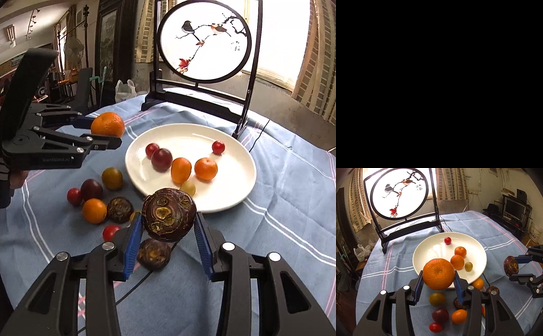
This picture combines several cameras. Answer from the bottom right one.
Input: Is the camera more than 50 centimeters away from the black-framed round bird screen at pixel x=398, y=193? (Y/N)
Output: N
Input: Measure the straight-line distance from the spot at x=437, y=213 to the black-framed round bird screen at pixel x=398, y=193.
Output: about 23.3 centimeters
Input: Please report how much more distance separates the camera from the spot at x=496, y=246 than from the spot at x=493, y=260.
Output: about 5.3 centimeters
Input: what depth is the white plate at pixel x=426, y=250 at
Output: about 31.5 centimeters
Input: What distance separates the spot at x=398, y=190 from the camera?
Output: about 25.1 centimeters
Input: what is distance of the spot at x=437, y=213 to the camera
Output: about 38.7 centimeters
